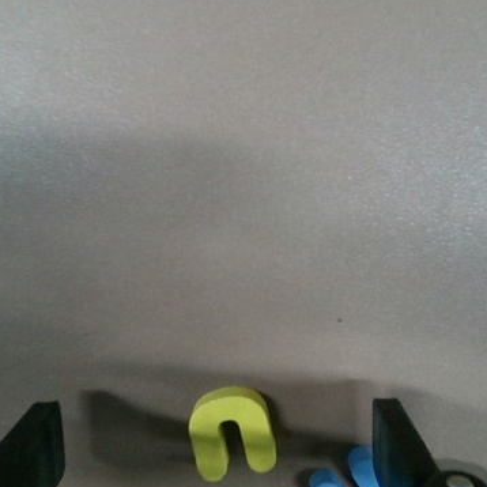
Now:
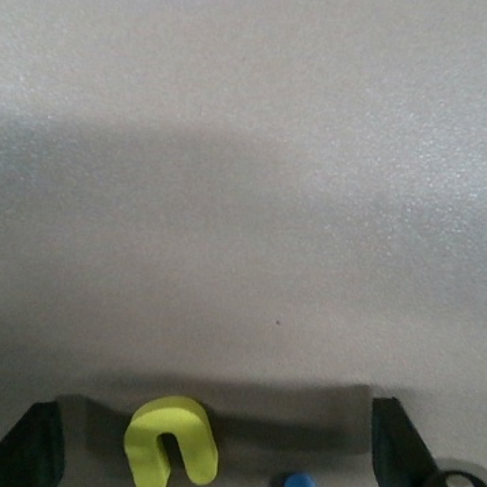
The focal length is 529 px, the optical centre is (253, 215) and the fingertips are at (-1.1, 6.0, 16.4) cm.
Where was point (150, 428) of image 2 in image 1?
[214, 415]
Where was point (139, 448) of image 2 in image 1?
[203, 434]
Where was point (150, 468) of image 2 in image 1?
[212, 454]
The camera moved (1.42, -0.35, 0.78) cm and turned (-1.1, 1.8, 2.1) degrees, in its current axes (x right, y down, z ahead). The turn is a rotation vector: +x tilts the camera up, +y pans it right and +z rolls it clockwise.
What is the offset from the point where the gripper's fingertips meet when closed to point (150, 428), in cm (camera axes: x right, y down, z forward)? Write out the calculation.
In image 1: (214, 415)
Lens distortion: small
With the camera's turn undone = (214, 415) rotated by (1.1, -1.8, -2.1) degrees = (205, 406)
Parallax in x = 205 - 150 = 55 px
Pixels from centre = 205 - 253 = -48 px
Depth = (focal length * move right - pixels from centre * move ahead) / parallax = (529 * 1.42 - (-48) * 0.78) / 55 = (751.18 - (-37.44)) / 55 = 788.62 / 55 = 14.3 cm
Right of the camera = (x - centre x) * depth / focal length = (150 - 253) * 14.3 / 529 = -2.8 cm
Down from the camera = (y - centre y) * depth / focal length = (428 - 215) * 14.3 / 529 = 5.8 cm
From the fingertips = (right, down, depth) - fingertips = (-2.8, 5.8, 14.3) - (-1.1, 6.0, 16.4) = (-1.7, -0.2, -2.1) cm
Between the fingers? yes
